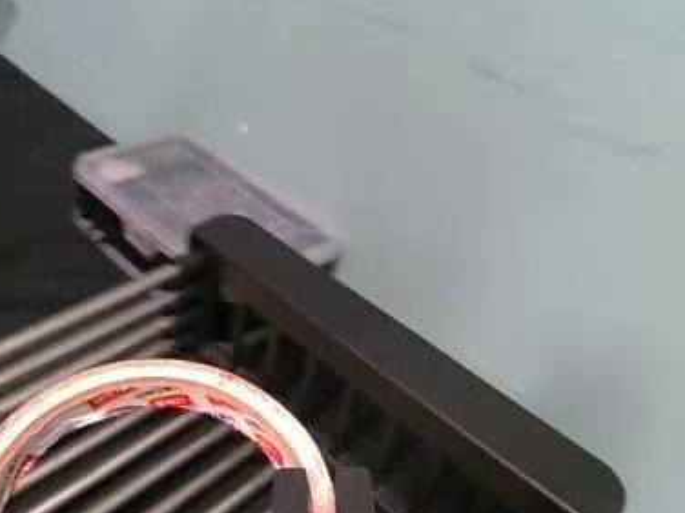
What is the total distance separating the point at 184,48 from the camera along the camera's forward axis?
18.99 inches

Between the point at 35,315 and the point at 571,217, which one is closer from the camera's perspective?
the point at 571,217

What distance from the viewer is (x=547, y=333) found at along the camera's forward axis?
0.352 meters

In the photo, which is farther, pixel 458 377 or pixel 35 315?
pixel 35 315

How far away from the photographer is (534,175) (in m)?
0.331

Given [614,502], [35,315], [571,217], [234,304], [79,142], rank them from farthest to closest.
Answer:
[79,142] → [35,315] → [234,304] → [571,217] → [614,502]

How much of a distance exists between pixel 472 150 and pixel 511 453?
15.1 cm

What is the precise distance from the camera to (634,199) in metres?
0.302

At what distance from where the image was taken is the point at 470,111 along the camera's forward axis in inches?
13.53

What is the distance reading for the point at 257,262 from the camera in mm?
327

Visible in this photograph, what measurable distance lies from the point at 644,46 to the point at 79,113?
0.477 metres

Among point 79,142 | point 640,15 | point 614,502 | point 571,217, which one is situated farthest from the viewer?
point 79,142

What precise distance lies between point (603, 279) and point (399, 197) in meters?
0.117

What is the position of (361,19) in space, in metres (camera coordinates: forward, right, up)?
(0.372, 0.009, 0.122)

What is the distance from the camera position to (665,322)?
12.17 inches

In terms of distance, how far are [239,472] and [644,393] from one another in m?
0.186

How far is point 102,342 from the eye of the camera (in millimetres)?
318

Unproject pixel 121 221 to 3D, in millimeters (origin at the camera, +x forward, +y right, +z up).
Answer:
(426, -134, 21)

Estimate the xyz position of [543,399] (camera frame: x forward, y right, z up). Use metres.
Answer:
(0.365, 0.101, -0.072)

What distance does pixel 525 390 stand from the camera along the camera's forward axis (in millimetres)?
372

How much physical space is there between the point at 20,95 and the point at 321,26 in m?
0.349

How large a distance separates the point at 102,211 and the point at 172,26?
0.142 m

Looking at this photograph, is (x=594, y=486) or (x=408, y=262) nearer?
(x=594, y=486)
